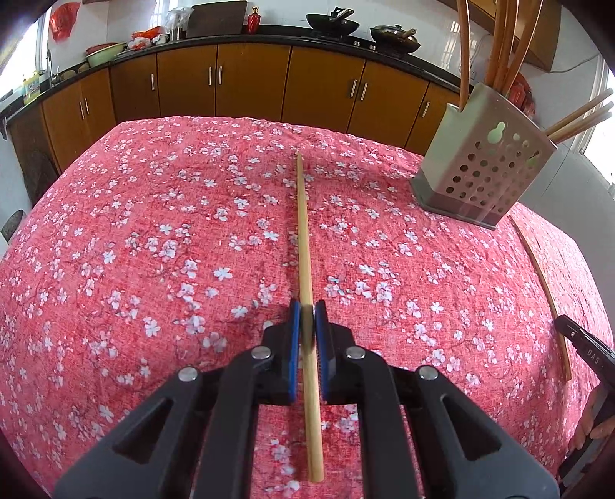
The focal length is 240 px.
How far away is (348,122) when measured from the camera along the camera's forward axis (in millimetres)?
1210

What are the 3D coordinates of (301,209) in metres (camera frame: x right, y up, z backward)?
(-0.004, 0.033, -0.182)

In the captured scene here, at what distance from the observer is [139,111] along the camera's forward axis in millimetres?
1032

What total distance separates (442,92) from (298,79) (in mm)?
841

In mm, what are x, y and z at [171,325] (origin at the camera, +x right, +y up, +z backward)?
(-76, -42, -113)

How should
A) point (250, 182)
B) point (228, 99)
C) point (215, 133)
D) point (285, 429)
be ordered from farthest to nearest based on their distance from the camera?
point (228, 99)
point (215, 133)
point (250, 182)
point (285, 429)

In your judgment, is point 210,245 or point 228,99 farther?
point 228,99

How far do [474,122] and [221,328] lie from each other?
0.807 ft

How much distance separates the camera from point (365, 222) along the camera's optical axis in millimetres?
194

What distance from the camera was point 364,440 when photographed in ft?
0.137

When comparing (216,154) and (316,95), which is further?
(316,95)

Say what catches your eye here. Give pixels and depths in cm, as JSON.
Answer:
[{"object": "long pale bamboo chopstick", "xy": [306, 246], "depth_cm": 15.7}]

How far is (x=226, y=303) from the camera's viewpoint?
0.129m

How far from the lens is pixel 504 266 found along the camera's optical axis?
19.9 centimetres

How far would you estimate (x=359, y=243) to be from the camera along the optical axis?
17.8cm

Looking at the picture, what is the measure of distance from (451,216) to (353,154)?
14.0 centimetres

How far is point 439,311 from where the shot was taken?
0.150m

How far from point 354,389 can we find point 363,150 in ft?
0.930
